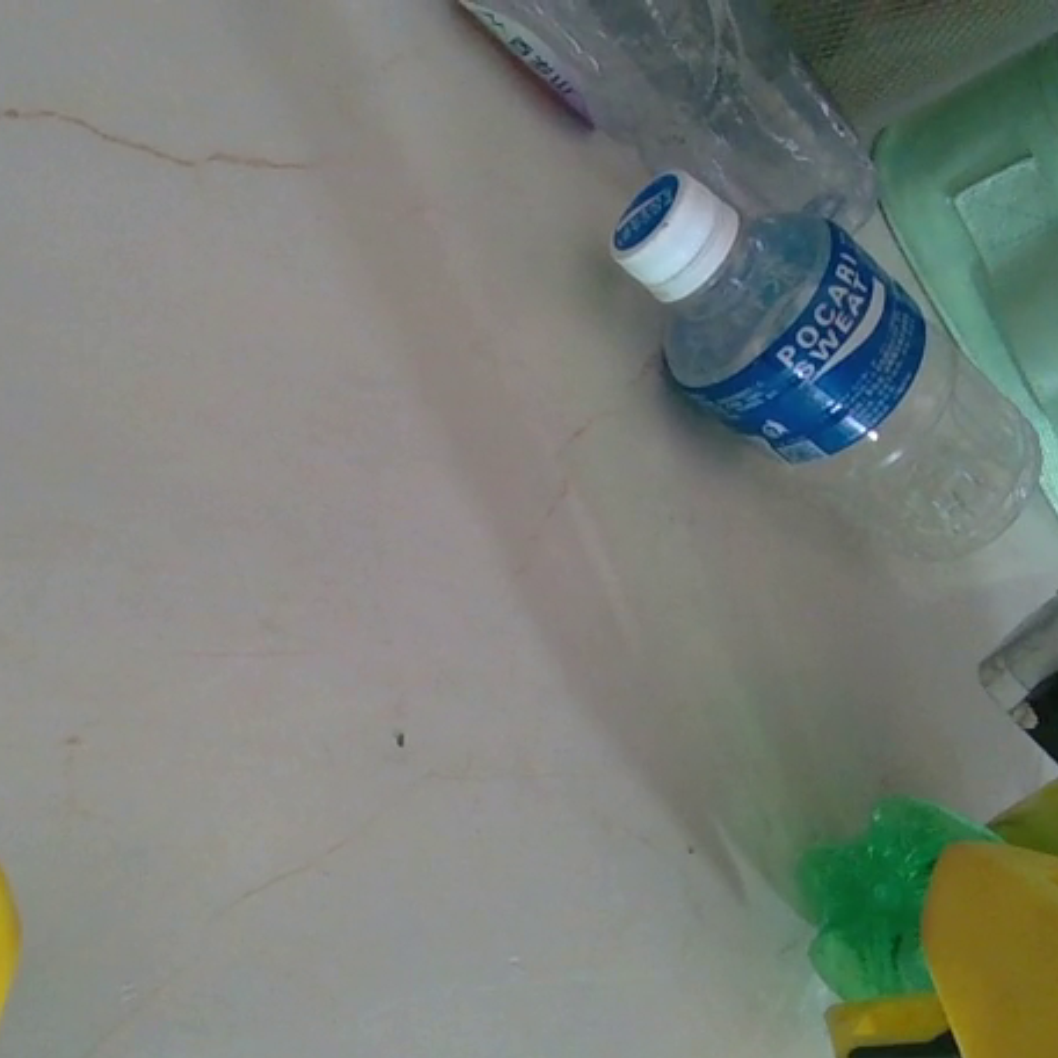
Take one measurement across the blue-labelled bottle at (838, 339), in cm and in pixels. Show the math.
Real span ≈ 5.9 cm
Endpoints: (759, 444), (888, 274)
Apparent span = √((888 - 759)² + (444 - 274)²) = 213 px
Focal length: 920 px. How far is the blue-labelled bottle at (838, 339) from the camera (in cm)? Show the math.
Distance = focal length × real span / apparent span = 920 × 5.9 / 213 = 25.5 cm
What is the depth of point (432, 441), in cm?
23.1
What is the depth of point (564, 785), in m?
0.230
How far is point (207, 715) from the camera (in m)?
0.182
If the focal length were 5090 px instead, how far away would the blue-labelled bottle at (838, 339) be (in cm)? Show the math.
Distance = focal length × real span / apparent span = 5090 × 5.9 / 213 = 141.0 cm
